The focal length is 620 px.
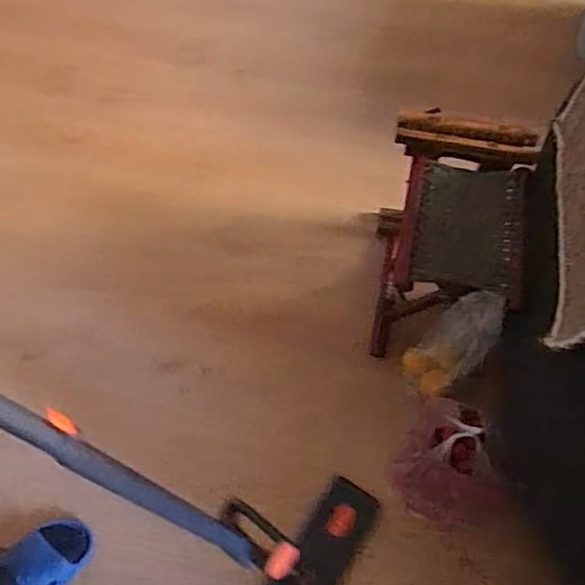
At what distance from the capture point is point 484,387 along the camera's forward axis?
3.961ft

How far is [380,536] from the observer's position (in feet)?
3.882

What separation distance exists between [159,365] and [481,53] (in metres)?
1.314

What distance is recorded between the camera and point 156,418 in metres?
1.272

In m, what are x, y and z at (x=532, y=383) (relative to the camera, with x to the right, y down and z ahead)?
(0.446, 0.168, 1.152)

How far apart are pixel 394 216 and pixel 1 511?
1.054 metres

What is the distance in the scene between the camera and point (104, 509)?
117.7cm

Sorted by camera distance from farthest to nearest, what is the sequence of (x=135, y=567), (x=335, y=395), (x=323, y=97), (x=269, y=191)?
(x=323, y=97)
(x=269, y=191)
(x=335, y=395)
(x=135, y=567)

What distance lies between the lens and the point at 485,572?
112.7cm

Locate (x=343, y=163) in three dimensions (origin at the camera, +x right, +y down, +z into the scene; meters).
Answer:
(0.136, -0.347, 1.667)

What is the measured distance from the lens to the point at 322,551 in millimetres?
1147

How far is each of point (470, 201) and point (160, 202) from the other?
0.749 m

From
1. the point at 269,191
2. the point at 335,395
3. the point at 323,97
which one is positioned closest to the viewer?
the point at 335,395

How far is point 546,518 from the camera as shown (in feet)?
3.667

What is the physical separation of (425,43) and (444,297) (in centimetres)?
94.5

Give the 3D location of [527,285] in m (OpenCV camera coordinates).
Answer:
(0.437, -0.013, 1.152)

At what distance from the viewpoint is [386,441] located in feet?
3.976

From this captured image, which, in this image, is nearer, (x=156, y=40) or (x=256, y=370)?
(x=256, y=370)

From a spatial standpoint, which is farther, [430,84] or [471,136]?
[430,84]

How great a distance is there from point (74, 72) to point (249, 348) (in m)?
0.939

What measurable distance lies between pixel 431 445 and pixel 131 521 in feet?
1.919

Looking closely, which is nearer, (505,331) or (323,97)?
(505,331)

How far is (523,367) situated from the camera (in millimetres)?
1165
